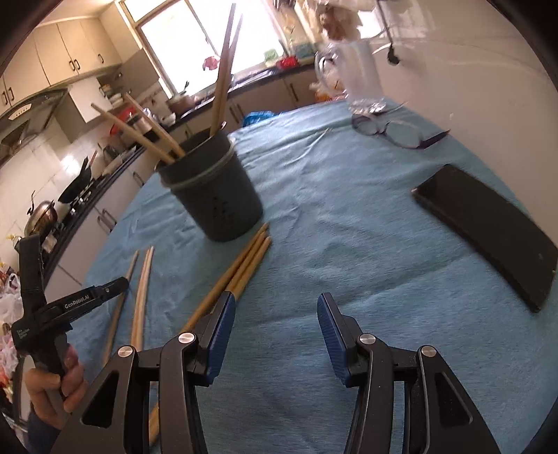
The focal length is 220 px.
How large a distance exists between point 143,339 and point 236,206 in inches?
6.54

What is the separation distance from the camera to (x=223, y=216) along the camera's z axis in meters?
0.20

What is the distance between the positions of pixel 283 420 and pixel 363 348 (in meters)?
0.07

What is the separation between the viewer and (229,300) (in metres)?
0.11

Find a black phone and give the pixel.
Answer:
(488,230)

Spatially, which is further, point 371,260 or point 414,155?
point 414,155

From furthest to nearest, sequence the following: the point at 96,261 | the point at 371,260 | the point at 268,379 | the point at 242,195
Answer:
1. the point at 96,261
2. the point at 242,195
3. the point at 371,260
4. the point at 268,379

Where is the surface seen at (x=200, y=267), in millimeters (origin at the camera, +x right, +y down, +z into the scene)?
(-76, 27, 208)

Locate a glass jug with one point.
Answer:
[356, 77]

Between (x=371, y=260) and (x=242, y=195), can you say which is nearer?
(x=371, y=260)

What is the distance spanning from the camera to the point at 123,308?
0.21m

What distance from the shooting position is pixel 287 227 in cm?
20.0

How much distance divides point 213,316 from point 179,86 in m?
2.24

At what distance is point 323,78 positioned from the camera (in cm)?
33.2

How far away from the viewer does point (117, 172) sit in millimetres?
1012

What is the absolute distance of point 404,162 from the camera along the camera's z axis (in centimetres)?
20.0

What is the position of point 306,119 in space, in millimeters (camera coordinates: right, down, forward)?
(65, -254, 391)

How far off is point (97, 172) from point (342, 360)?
199.7 centimetres

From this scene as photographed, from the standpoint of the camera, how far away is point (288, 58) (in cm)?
102.6
